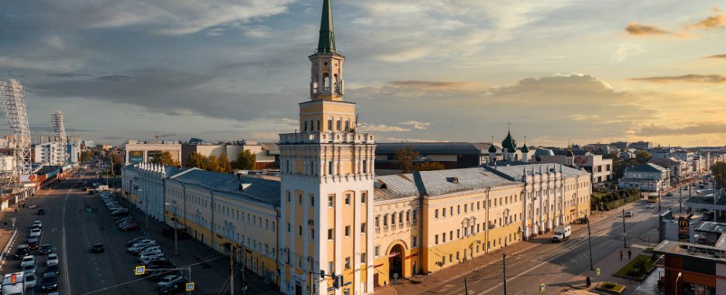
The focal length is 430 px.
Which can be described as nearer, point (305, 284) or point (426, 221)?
point (305, 284)

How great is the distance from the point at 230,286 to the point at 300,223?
13.5m

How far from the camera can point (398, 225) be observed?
54906mm

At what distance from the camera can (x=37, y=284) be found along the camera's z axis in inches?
2099

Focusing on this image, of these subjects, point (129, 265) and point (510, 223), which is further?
point (510, 223)

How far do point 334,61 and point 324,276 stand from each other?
23.8m

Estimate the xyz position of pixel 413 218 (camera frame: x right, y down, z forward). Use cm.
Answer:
(676, 940, 5709)

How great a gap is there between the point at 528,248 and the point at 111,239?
73625 millimetres

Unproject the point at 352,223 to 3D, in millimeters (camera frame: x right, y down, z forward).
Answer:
(-1234, 8477, 48094)

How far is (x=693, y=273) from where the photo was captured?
41656 millimetres

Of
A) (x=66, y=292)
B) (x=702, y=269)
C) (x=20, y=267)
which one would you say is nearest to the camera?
(x=702, y=269)

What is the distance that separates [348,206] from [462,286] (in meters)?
18.4

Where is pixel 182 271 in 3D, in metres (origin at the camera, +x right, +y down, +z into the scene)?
(-24.39, 16.82, 57.91)

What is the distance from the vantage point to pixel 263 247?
184ft

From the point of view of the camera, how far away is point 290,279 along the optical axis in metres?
49.0

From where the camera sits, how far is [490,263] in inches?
2463

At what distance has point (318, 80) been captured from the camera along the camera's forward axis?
48.8m

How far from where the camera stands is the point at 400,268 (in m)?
56.5

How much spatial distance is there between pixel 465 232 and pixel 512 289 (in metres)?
13.0

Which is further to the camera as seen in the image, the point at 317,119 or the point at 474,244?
the point at 474,244

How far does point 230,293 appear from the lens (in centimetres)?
5000

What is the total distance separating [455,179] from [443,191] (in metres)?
6.29

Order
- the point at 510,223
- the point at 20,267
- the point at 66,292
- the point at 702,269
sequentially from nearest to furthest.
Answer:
the point at 702,269
the point at 66,292
the point at 20,267
the point at 510,223
